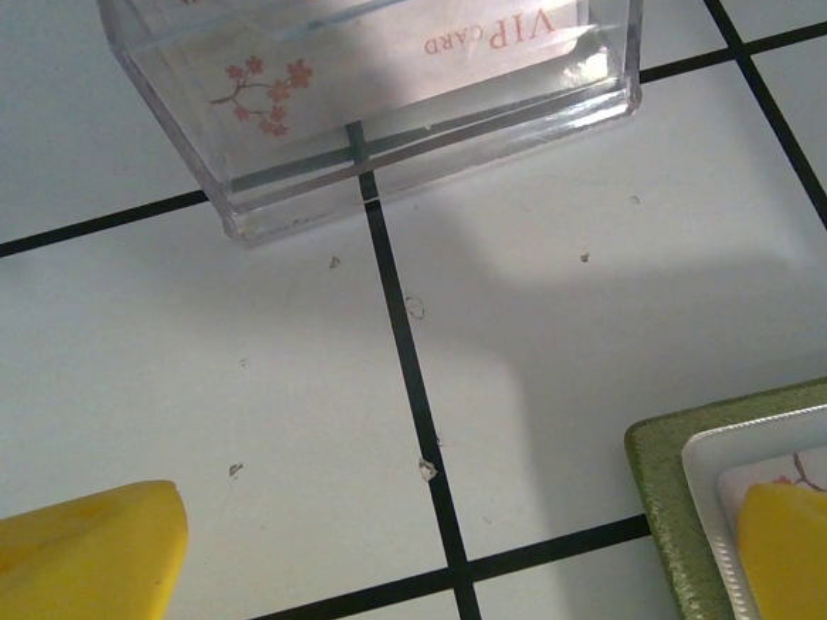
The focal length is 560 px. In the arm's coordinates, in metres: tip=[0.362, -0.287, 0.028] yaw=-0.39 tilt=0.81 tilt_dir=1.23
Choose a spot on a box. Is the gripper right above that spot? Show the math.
Box: pixel (291, 77)
Where the gripper would land: (464, 511)
Gap right in the image: about -0.038 m
Gap up in the image: about 0.090 m
Image right, in the arm's axes = (cos(yaw), sin(yaw)) = (cos(-0.39), sin(-0.39)) = (0.925, -0.380)
Image up, in the arm's axes = (-sin(yaw), cos(yaw)) = (0.380, 0.925)
Move = gap right * image right + gap up * image up = -0.038 * (0.925, -0.380) + 0.090 * (0.380, 0.925) = (-0.001, 0.098) m
New position = tip + move = (0.362, -0.287) + (-0.001, 0.098) = (0.361, -0.189) m
Length of the move = sqrt((-0.001)^2 + 0.098^2) = 0.098 m
Lined up (within 0.02 m)? 0.098 >= 0.02, so no
